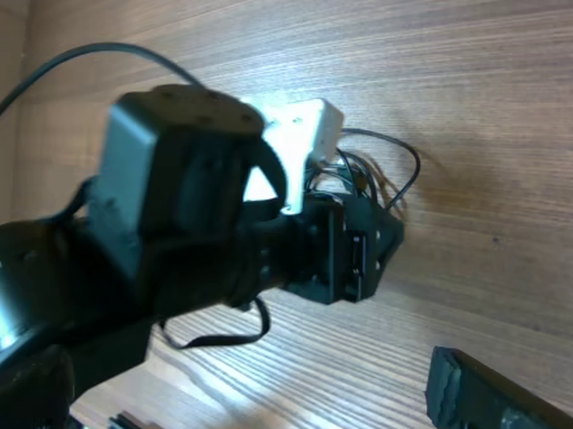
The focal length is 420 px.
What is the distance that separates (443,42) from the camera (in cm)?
36.3

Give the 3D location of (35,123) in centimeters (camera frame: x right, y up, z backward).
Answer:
(-46.5, 17.0, -75.1)

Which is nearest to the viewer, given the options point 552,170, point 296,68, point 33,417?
point 33,417

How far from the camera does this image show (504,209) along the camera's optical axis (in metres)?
0.34

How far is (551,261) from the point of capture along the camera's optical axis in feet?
1.05

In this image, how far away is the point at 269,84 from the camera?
18.09 inches

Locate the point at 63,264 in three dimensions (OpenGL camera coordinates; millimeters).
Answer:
(-98, -22, -178)

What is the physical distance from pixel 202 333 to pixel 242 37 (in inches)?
13.86

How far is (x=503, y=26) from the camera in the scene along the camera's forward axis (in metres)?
0.34

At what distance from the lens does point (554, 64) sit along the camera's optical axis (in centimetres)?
32.0

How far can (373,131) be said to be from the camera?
0.39 meters

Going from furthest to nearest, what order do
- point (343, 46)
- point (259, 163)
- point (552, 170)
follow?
point (343, 46) → point (552, 170) → point (259, 163)

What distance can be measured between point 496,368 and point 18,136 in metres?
0.86

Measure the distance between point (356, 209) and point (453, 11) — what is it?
0.21m

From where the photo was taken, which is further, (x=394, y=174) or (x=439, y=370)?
(x=394, y=174)

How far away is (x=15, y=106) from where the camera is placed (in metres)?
0.79

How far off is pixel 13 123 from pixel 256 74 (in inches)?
23.58

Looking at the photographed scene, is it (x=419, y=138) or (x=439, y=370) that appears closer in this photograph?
(x=439, y=370)

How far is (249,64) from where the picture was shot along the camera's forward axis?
475 millimetres

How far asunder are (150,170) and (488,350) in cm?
30.2

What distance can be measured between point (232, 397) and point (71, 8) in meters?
0.67

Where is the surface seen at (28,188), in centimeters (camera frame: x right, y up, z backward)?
(-48.8, 4.9, -76.3)

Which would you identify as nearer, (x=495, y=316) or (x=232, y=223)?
(x=232, y=223)
